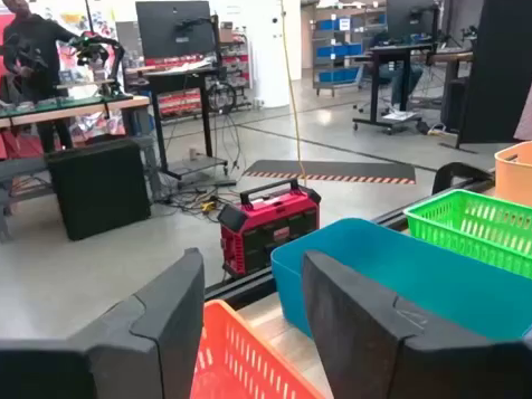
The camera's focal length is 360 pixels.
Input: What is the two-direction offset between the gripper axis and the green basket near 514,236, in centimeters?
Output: 32.3cm to the right, then 12.1cm down
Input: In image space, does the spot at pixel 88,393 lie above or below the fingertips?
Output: below
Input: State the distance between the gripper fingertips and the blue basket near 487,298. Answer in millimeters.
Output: 284mm
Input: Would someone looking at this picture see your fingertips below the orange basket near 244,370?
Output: no
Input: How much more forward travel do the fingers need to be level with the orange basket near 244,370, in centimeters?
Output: 11.0cm
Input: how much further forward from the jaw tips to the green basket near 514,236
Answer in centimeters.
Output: 27.4cm
